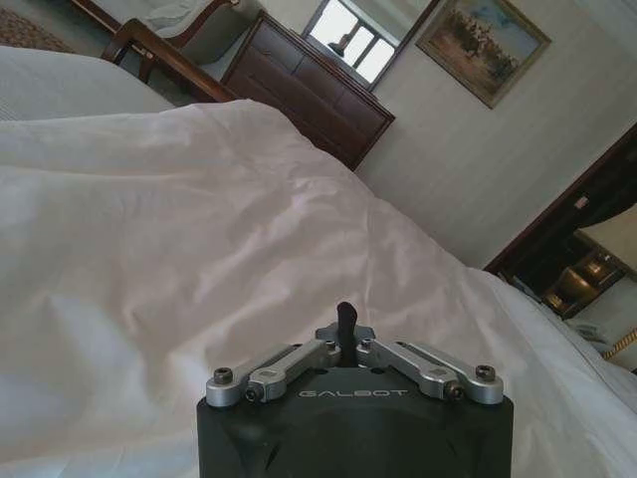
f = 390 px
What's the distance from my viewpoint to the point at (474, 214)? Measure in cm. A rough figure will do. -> 344 cm
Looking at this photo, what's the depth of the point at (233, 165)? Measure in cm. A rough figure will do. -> 71 cm
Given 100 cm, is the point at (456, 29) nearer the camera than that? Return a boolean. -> false
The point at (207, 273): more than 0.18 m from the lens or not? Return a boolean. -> true
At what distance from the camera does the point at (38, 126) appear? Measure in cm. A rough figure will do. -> 39 cm
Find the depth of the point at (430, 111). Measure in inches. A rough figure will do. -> 125 in
